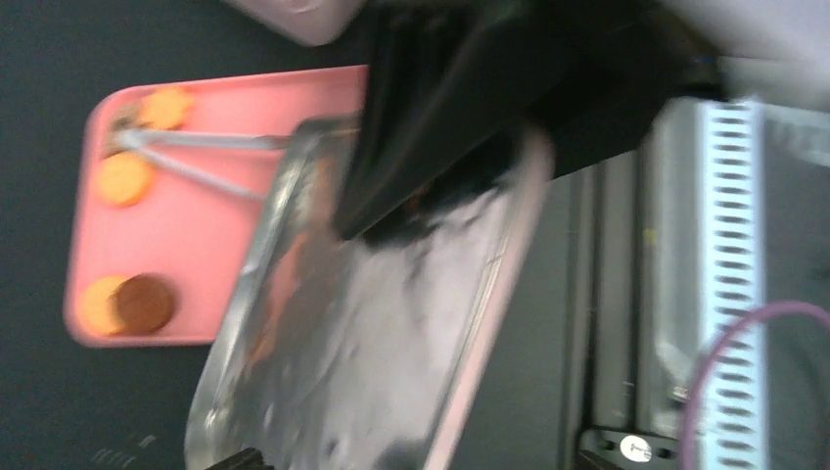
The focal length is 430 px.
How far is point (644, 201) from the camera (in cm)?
31.7
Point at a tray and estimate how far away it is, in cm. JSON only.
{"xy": [177, 237], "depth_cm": 35.4}
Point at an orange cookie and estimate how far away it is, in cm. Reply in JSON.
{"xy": [125, 175], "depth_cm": 35.8}
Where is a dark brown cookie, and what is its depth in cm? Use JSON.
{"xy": [145, 294], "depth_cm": 32.6}
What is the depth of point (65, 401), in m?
0.341
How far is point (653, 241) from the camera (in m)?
0.311
